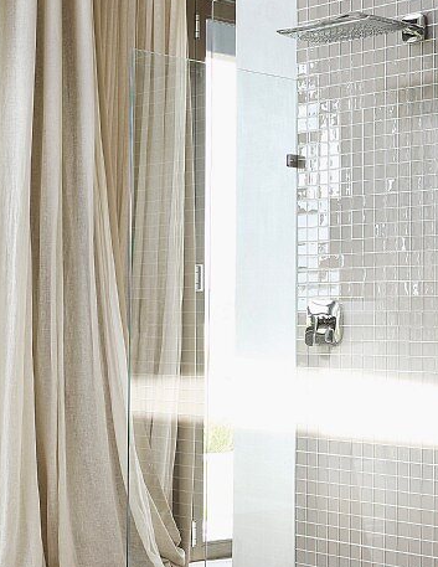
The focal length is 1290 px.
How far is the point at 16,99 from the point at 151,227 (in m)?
1.34

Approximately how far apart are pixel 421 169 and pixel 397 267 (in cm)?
23

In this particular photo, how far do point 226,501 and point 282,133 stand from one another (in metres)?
1.01

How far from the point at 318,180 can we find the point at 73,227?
1911 mm

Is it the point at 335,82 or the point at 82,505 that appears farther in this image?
the point at 82,505

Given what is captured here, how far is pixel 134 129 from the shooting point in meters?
3.71

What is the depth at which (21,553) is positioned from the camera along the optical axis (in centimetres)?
473

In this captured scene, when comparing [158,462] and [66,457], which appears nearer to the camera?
[158,462]

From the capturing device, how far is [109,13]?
16.9ft

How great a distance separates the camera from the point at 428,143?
2.96 meters

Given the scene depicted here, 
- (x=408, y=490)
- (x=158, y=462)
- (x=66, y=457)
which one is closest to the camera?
(x=408, y=490)

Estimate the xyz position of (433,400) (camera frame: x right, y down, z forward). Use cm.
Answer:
(48, 26, 294)

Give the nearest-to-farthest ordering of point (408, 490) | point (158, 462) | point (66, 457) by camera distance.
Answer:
1. point (408, 490)
2. point (158, 462)
3. point (66, 457)

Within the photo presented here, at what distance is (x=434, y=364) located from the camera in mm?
2947

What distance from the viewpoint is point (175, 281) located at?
11.8 feet

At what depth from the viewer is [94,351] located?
16.2 ft

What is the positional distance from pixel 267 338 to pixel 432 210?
2.12ft

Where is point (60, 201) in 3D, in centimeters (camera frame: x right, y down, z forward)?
(-61, -31, 490)

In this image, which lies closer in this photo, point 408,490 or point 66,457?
point 408,490

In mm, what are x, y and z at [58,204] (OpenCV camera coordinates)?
(-608, -302, 4882)

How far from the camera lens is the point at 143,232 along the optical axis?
12.1 ft

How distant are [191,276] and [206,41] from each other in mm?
669

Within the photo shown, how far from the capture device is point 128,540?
380 cm
